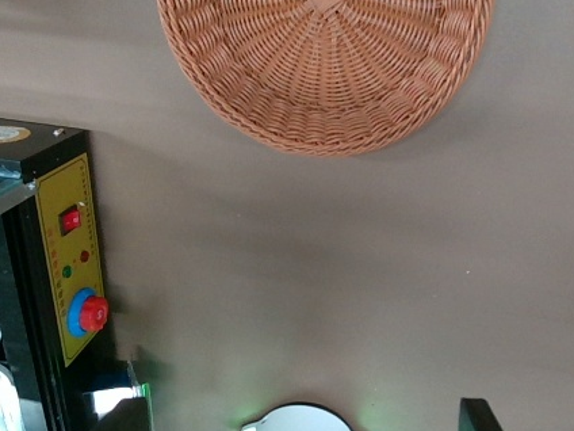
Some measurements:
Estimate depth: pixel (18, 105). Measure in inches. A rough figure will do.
approximately 25in

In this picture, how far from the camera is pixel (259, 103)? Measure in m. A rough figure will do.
approximately 0.54m

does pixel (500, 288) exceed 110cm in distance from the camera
no

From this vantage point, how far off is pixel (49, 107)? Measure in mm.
approximately 621mm

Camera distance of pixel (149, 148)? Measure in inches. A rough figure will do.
approximately 24in

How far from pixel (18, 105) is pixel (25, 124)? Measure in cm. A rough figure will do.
approximately 3cm

